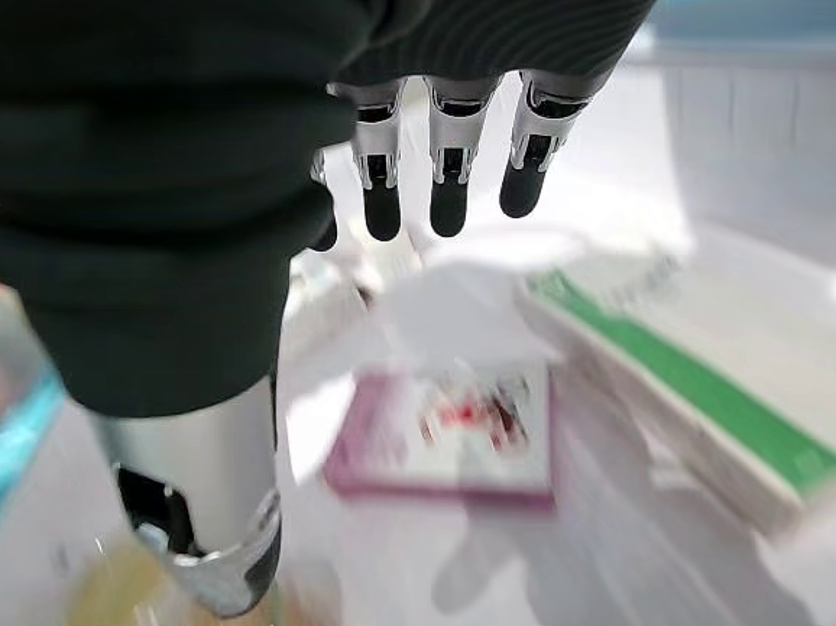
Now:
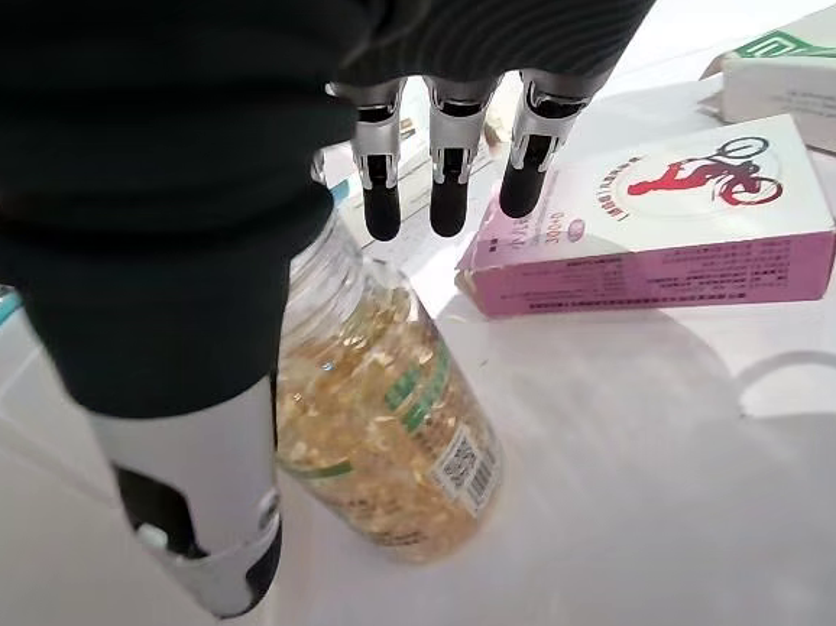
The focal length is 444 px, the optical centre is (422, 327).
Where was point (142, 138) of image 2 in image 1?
on the gripper
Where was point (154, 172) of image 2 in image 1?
on the gripper
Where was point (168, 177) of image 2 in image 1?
on the gripper
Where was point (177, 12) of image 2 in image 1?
on the gripper
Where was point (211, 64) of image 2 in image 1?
on the gripper
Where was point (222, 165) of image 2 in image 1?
on the gripper
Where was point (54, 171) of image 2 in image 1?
on the gripper
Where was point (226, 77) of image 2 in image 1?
on the gripper
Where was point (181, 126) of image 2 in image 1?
on the gripper
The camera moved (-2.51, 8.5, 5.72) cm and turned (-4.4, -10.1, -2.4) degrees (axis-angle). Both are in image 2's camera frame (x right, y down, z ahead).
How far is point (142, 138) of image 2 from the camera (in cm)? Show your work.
Same point in image 1: it moves with the camera, so can't triangulate
Estimated depth: about 4.5 cm
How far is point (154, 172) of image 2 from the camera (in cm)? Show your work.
Same point in image 1: it moves with the camera, so can't triangulate
Estimated depth: about 4.7 cm
